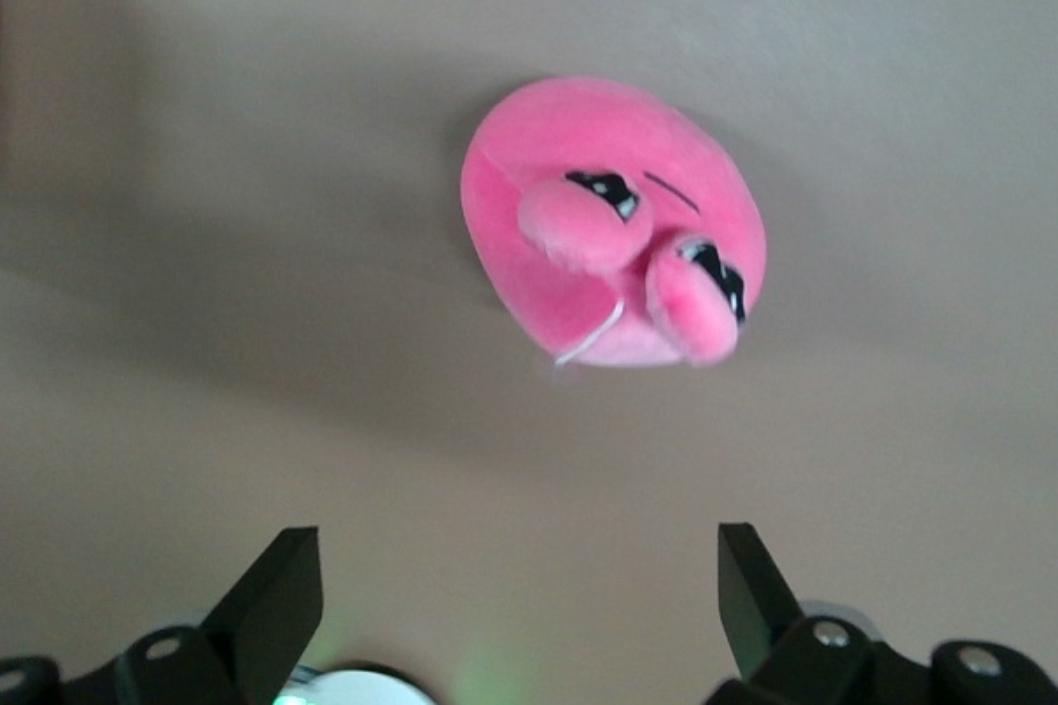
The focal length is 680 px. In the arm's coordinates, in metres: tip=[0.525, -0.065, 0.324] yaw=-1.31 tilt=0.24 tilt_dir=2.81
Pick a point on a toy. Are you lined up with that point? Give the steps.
Toy: at (616, 221)
Going straight down, the gripper lands at: (586, 300)
Gap right in the image ≈ 0.016 m
Gap up in the image ≈ 0.049 m
Image right, in the arm's axes = (cos(yaw), sin(yaw)) = (cos(-1.31), sin(-1.31)) = (0.258, -0.966)
Image up, in the arm's axes = (-sin(yaw), cos(yaw)) = (0.966, 0.258)
Move = gap right × image right + gap up × image up = 0.016 × (0.258, -0.966) + 0.049 × (0.966, 0.258) = (0.051, -0.003) m
New position = tip + move = (0.525, -0.065) + (0.051, -0.003) = (0.576, -0.068) m
Distance to move = √(0.051² + (-0.003)²) = 0.051 m
Lined up (within 0.02 m)? 0.051 ≥ 0.02, so no
